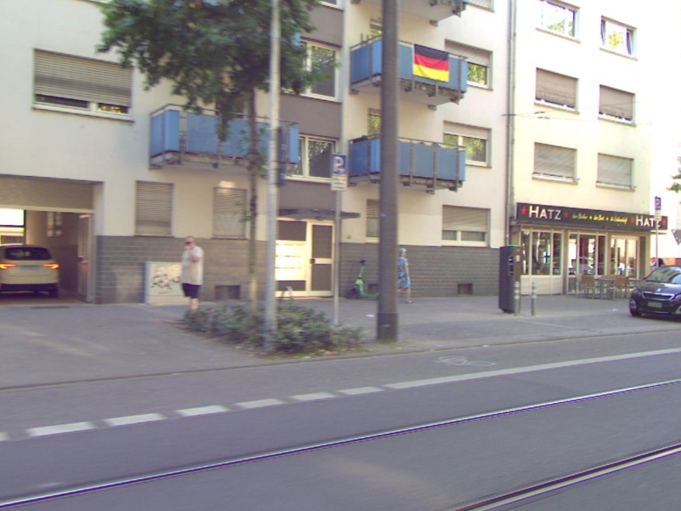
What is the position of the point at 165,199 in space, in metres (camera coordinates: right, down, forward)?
(-4.62, -1.42, 15.53)

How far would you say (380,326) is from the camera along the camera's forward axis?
1123 cm

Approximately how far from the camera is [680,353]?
35.4 feet

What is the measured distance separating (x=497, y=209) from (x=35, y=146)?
16412 mm

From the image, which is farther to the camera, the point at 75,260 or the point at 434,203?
the point at 434,203

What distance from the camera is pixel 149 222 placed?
15.3 m

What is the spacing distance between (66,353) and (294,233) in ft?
34.6

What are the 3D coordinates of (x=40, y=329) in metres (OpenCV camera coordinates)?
(-5.24, 1.25, 9.98)

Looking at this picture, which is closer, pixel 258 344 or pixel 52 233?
pixel 258 344

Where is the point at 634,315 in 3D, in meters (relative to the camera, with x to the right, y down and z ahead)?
(7.69, 1.53, 17.57)

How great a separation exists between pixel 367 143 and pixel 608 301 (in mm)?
9671

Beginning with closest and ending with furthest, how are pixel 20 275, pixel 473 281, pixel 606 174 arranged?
pixel 20 275 → pixel 473 281 → pixel 606 174

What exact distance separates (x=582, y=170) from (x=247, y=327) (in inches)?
813

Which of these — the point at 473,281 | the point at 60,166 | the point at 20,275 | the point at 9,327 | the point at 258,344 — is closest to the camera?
the point at 258,344

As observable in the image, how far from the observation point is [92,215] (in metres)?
14.5

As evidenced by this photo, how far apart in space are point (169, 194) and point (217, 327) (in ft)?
19.7

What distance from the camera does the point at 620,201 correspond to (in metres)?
28.7

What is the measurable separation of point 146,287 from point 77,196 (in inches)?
110

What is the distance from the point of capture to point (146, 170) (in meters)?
15.1

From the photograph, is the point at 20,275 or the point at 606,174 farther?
the point at 606,174

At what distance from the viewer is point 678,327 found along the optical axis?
15.5 m

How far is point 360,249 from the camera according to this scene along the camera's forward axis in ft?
64.4

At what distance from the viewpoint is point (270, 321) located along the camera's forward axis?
9.73 m
